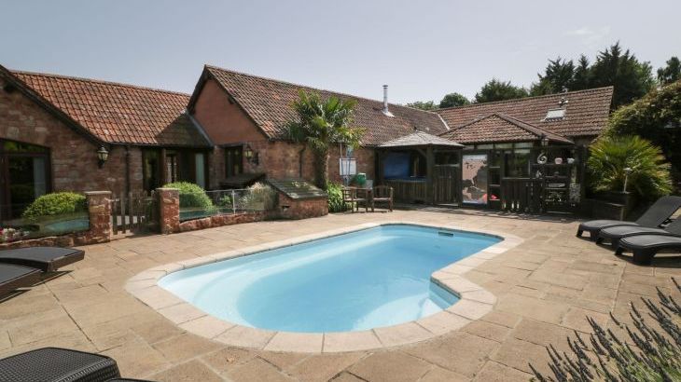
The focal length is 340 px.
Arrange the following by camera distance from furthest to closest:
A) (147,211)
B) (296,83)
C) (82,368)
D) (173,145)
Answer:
(296,83), (173,145), (147,211), (82,368)

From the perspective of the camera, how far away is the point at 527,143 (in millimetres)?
15133

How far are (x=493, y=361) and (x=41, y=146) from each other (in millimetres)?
14267

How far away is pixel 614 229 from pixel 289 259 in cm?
695

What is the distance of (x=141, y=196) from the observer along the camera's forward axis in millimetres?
9188

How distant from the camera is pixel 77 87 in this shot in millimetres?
13867

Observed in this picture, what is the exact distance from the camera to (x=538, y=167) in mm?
12203

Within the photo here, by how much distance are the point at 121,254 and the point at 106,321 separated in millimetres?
3554

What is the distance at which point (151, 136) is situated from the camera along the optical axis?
13859 millimetres

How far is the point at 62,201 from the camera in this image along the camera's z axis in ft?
25.8

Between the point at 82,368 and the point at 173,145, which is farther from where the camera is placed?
the point at 173,145

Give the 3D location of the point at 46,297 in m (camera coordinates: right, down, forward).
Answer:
(-4.05, 1.47, 4.68)

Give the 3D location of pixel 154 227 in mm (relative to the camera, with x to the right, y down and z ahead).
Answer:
(-5092, 1008, 9289)

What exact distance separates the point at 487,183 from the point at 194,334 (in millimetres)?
12687

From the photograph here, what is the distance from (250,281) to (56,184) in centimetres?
963

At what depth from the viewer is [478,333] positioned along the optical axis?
356 centimetres

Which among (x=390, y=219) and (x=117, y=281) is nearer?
(x=117, y=281)

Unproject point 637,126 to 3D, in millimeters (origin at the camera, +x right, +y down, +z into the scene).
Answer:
(11712, -2556, 13383)

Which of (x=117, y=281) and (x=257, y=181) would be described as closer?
(x=117, y=281)

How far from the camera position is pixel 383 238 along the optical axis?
32.8 feet

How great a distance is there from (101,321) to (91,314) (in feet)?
1.05

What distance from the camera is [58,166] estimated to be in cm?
1156

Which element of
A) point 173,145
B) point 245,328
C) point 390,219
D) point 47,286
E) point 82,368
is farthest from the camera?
point 173,145
